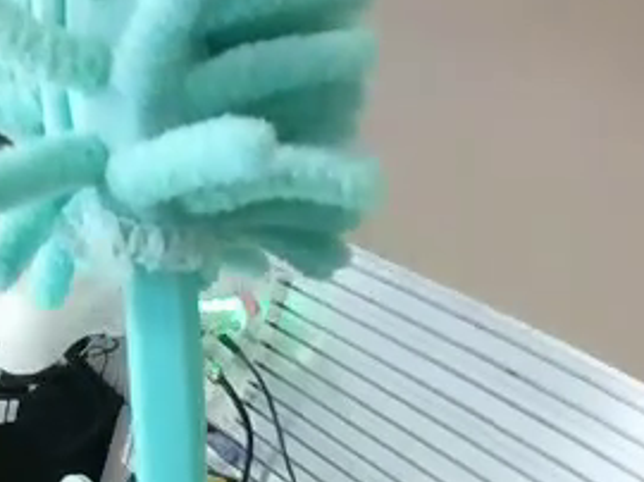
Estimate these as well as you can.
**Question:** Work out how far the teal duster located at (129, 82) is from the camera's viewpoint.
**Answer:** 4.1 inches

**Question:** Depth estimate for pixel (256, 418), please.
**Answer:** 45.5 inches

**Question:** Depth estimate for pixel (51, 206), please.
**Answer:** 4.3 inches

